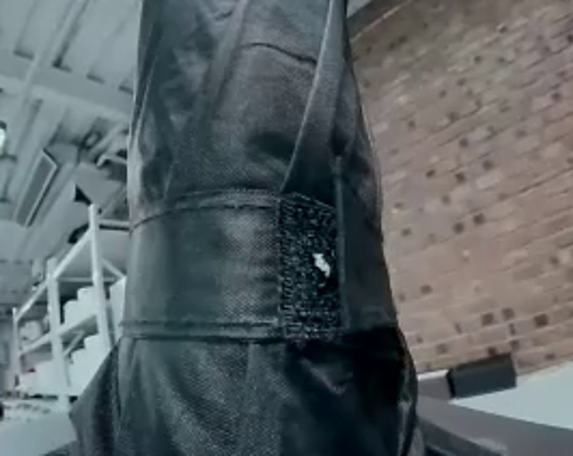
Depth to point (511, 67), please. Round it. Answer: 105 centimetres.
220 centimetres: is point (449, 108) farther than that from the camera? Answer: No.
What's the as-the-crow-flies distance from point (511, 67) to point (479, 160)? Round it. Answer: 39 centimetres.
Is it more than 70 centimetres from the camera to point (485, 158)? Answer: Yes.
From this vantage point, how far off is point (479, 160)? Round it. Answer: 112 centimetres.
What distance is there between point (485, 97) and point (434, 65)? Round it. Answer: 26 centimetres.
